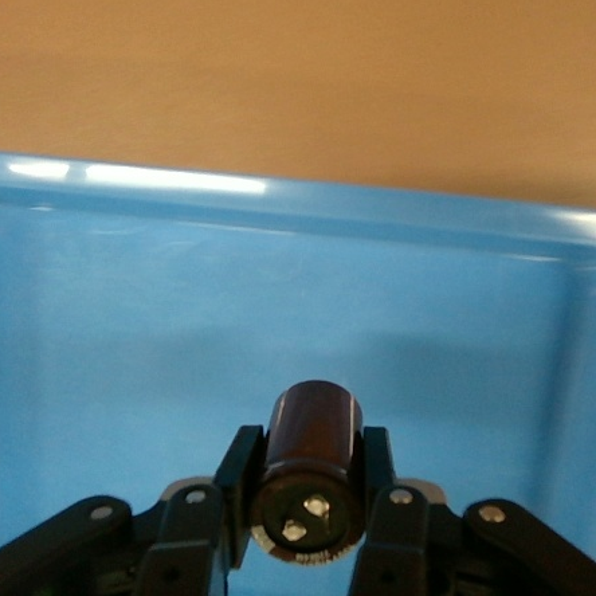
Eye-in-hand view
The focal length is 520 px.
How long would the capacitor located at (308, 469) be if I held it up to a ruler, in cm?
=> 5.0 cm.
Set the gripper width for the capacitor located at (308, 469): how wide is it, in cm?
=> 2.6 cm.
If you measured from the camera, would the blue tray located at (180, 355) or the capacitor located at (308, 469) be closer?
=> The capacitor.
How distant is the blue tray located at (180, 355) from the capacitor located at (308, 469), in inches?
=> 5.8 in.
